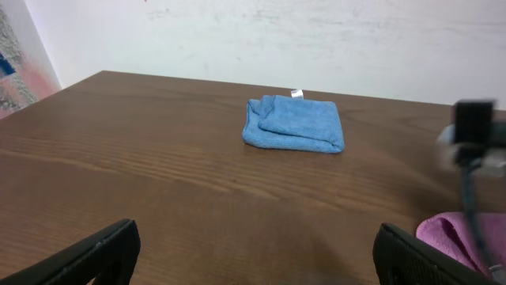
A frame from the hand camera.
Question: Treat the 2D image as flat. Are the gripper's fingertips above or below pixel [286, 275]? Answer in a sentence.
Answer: In the 2D image, the gripper's fingertips are above pixel [286, 275].

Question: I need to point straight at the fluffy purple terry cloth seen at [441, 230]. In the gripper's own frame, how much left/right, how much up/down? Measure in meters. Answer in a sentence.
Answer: The alignment correction needed for the fluffy purple terry cloth seen at [441, 230] in the gripper's frame is 0.205 m right and 0.137 m down.

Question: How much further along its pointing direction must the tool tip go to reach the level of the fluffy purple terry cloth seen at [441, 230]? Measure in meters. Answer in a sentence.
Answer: Along the tool axis, the fluffy purple terry cloth seen at [441, 230] sits beyond the tool tip by 0.138 m.

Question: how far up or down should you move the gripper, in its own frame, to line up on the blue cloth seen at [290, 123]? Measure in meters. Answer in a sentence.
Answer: The gripper's vertical error to the blue cloth seen at [290, 123], expressed in its own frame, is 0.083 m down.

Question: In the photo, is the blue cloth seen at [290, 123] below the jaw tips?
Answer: No.

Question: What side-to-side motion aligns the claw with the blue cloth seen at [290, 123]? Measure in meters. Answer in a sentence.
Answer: The off-center distance of the blue cloth seen at [290, 123] from the gripper centerline is 0.057 m right.

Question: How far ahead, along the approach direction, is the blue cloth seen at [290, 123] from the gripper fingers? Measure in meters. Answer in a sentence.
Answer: In the gripper's forward direction, the gap from the tips to the blue cloth seen at [290, 123] measures 0.318 m.

